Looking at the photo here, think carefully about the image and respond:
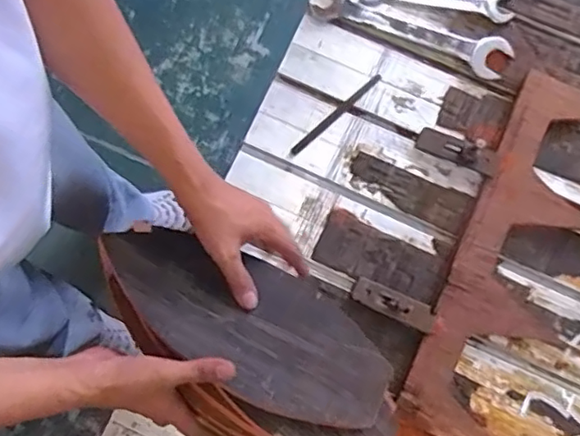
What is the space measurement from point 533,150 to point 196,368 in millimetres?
486

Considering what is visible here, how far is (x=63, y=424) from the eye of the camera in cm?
135.3

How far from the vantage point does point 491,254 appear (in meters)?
0.716

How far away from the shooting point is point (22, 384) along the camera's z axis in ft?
1.535

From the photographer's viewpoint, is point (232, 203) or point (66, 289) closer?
point (232, 203)

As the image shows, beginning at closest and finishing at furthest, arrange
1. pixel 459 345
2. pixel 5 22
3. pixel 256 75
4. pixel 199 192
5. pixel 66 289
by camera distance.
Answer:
pixel 5 22, pixel 199 192, pixel 459 345, pixel 66 289, pixel 256 75

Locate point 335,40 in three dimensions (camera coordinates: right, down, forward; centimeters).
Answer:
(5.6, -22.4, 76.3)

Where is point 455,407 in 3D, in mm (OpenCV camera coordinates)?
(184, 211, 684)

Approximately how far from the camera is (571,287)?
73.2 cm

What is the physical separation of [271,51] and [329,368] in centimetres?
115.5

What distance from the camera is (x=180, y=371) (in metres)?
0.500

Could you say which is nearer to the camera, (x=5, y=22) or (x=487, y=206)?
(x=5, y=22)

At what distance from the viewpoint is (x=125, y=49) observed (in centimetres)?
47.7

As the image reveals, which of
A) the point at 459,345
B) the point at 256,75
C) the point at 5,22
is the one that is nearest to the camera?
the point at 5,22

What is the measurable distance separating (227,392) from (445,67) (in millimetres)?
485

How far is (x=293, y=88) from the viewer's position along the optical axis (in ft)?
2.469

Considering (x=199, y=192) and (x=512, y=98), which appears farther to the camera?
(x=512, y=98)

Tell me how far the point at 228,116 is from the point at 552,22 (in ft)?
2.853

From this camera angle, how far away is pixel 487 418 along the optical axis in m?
0.695

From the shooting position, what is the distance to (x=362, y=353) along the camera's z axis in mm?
562

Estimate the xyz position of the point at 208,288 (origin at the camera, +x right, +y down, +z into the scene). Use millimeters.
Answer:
(-77, 66, 561)

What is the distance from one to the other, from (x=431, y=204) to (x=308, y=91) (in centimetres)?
20.6

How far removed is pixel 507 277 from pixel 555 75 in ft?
0.865
